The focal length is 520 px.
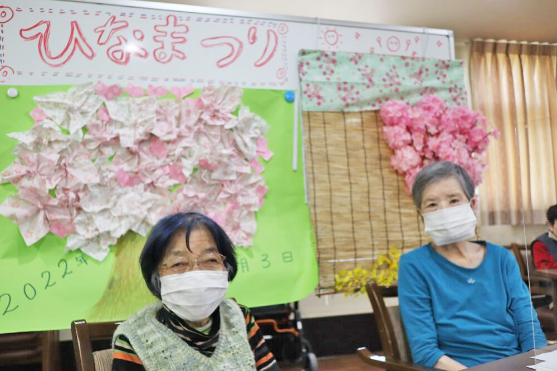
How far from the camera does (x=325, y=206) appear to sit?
2.85m

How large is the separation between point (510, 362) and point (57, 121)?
2.07 meters

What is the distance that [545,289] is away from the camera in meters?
1.25

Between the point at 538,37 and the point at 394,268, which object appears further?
the point at 538,37

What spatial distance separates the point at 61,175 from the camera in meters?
2.38

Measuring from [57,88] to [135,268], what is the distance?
0.92 metres

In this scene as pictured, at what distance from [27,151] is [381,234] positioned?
1869 mm

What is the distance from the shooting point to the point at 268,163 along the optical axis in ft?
8.98

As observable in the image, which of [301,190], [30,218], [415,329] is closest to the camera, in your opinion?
[415,329]

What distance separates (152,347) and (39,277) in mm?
1108

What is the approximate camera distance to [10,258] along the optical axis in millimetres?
2295

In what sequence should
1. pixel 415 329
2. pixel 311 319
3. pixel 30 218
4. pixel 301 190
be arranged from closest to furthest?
pixel 415 329 → pixel 30 218 → pixel 301 190 → pixel 311 319

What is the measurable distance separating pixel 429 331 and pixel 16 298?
175 cm

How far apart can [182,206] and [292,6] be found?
235 cm

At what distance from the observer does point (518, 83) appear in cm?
533

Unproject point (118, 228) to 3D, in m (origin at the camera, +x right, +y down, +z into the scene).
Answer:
(-0.75, 0.20, 2.43)

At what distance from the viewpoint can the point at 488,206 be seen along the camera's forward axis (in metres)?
5.20

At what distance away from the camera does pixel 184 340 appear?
1.56 metres

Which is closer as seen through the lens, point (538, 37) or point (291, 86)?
point (291, 86)

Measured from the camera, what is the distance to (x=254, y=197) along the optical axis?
8.70ft

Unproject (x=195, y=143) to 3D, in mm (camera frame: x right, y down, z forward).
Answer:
(-413, -207, 2588)

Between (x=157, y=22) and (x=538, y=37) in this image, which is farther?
(x=538, y=37)

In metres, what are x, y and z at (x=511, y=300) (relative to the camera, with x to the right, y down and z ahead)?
(0.89, 0.44, 1.98)
